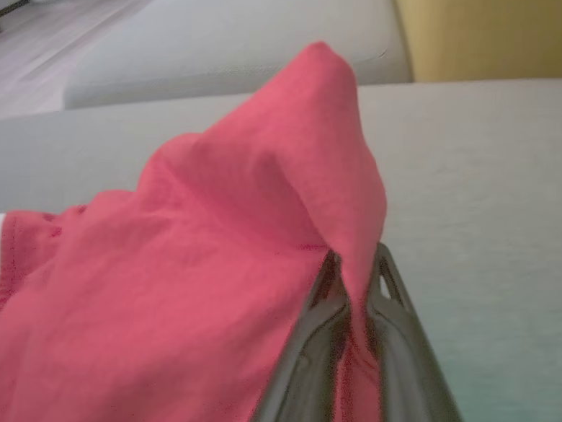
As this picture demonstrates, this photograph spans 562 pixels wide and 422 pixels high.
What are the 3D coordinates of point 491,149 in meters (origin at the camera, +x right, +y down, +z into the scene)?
(0.152, -0.046, 0.236)

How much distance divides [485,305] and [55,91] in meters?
1.799

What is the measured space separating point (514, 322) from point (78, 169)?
0.326 meters

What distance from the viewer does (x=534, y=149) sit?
22.9cm

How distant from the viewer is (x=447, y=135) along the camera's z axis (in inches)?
10.18

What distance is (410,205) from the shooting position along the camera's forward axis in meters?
0.210

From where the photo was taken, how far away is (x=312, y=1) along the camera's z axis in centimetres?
64.5

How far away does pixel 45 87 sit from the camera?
5.386 ft

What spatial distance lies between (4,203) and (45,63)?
1.938m

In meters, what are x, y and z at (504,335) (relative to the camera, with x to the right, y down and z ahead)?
(0.102, 0.057, 0.144)

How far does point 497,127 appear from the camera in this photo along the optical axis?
0.841 feet

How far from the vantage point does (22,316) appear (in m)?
0.165

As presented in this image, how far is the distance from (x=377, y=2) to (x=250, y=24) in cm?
24.8

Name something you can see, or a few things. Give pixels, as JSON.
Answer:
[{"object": "fabric", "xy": [180, 285]}]

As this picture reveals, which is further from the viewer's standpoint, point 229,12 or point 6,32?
point 6,32

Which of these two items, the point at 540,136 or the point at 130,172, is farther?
the point at 130,172

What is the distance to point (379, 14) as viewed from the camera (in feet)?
1.981
